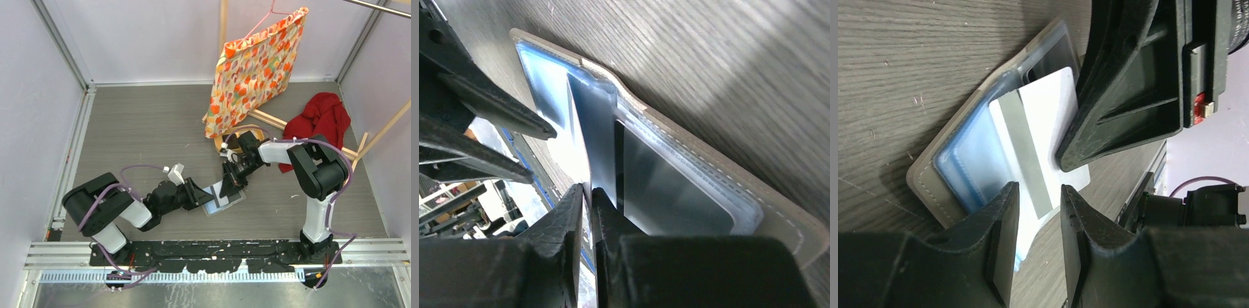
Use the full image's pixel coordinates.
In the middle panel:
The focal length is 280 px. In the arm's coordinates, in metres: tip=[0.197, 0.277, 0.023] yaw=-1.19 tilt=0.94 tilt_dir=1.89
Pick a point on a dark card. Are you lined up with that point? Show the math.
Dark card: pixel (674, 192)
Spot straight below the gripper: (611, 176)
Offset right in the picture ~ 0.042 m
Offset up in the picture ~ 0.037 m, ignoring height (the point only appears below the landing spot because of the viewpoint)
Picture right, in the arm's axes = (cos(yaw), sin(yaw)) = (cos(-1.19), sin(-1.19)) = (0.372, -0.928)
Picture up, in the arm's axes = (-sin(yaw), cos(yaw)) = (0.928, 0.372)
Move = offset right * picture right + offset up * picture up = 0.042 * (0.372, -0.928) + 0.037 * (0.928, 0.372) = (0.050, -0.025) m
New position = tip + move = (0.197, 0.277) + (0.050, -0.025) = (0.247, 0.252) m
Distance to move = sqrt(0.050**2 + (-0.025)**2) = 0.056 m
Lined up (within 0.02 m)? 0.056 >= 0.02, so no
